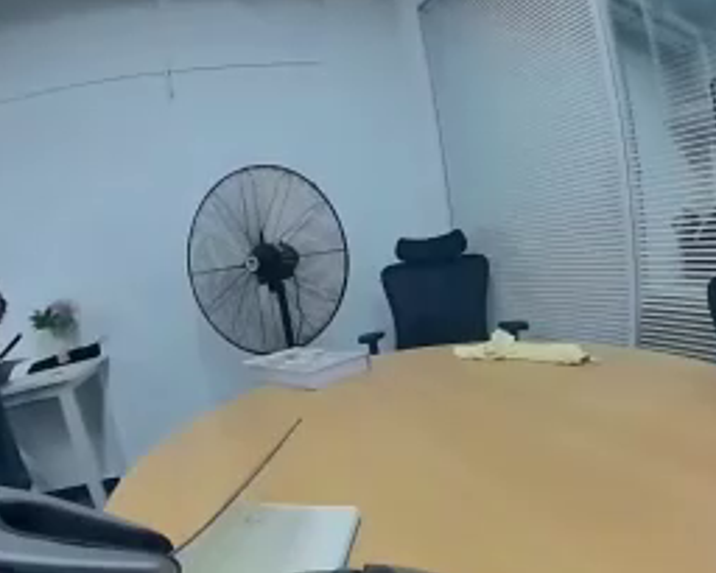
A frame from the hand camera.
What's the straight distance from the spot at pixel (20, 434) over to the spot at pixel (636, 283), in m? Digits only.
2.870
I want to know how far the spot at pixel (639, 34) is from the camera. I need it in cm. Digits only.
113.9
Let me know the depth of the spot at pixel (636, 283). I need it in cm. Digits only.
127.1
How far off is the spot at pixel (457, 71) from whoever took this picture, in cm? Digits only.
202.3
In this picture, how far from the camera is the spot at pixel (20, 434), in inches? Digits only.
70.5
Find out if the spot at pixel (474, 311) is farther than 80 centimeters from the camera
yep
